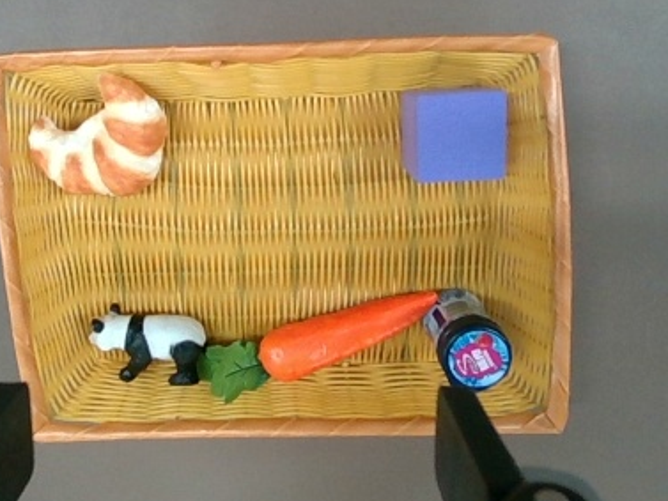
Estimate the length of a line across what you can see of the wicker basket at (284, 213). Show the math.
True size: about 39.9 cm
Edges: (0, 245), (567, 232)
Apparent size = sqrt((567 - 0)^2 + (245 - 232)^2) = 567 px
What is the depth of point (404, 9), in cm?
52.3
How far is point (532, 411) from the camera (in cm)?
49.8
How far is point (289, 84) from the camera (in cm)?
50.8
